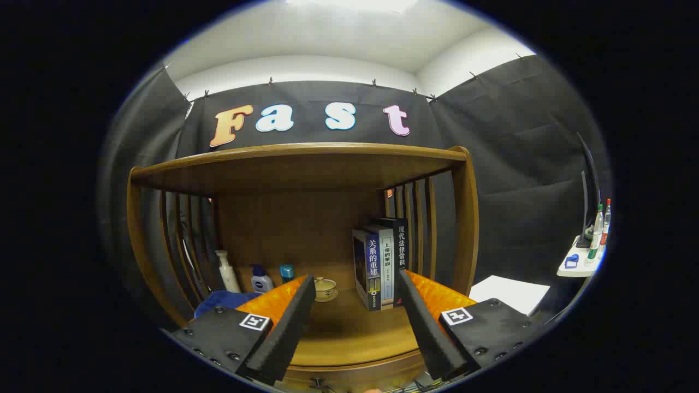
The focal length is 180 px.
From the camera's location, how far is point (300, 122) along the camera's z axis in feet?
2.901

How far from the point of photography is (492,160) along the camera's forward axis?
86.9cm

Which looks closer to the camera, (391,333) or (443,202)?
(391,333)

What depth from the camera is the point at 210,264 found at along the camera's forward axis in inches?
14.20

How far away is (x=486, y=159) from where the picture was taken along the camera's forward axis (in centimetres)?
90.3

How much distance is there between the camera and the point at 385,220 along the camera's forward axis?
0.432 meters

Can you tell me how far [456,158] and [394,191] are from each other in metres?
0.274

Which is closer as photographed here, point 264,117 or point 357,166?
point 357,166

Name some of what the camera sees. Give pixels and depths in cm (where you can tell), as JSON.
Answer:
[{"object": "blue cloth", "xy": [224, 299], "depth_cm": 30.2}, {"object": "small dark knob", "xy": [317, 381]}, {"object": "saucer", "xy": [333, 297], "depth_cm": 46.2}, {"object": "wooden countertop", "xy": [350, 333], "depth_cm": 29.6}, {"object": "white pump bottle", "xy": [226, 271], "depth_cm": 38.9}]

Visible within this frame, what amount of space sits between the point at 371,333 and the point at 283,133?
104.9 centimetres

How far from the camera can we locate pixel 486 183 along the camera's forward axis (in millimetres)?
921

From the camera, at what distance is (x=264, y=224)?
0.504 m

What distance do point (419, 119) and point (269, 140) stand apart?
3.353 ft

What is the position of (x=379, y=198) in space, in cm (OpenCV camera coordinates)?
(8.3, -2.0, 58.6)

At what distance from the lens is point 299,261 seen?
1.697 feet

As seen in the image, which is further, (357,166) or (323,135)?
(323,135)

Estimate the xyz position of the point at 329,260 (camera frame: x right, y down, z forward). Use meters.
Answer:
(-0.081, 0.205, 0.537)

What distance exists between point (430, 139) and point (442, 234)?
0.765m
